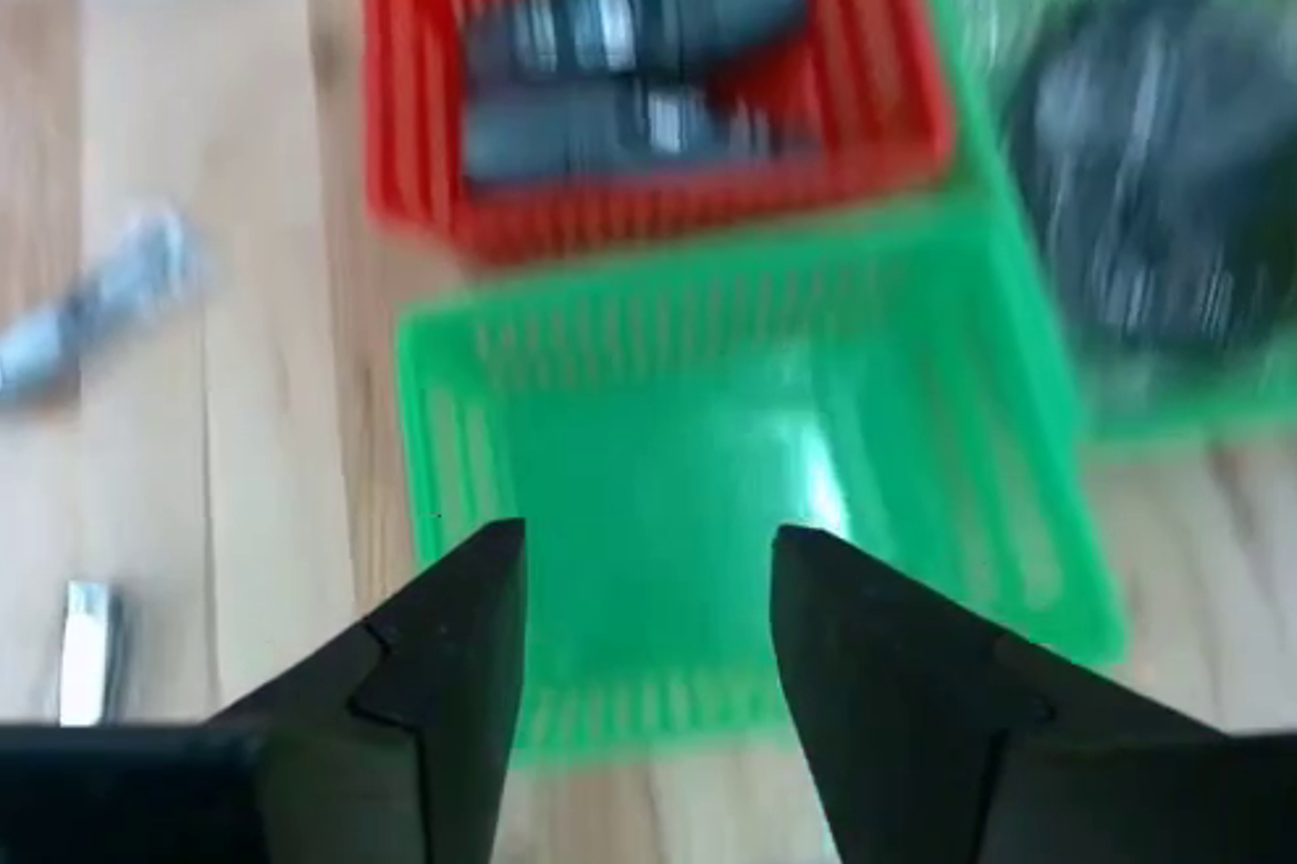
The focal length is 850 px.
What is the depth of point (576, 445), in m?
0.26
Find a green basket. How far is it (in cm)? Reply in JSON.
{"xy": [733, 387], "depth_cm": 25.9}
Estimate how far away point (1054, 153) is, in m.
0.23
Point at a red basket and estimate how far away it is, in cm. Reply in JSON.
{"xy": [849, 85], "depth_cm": 26.2}
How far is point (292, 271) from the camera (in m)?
0.28
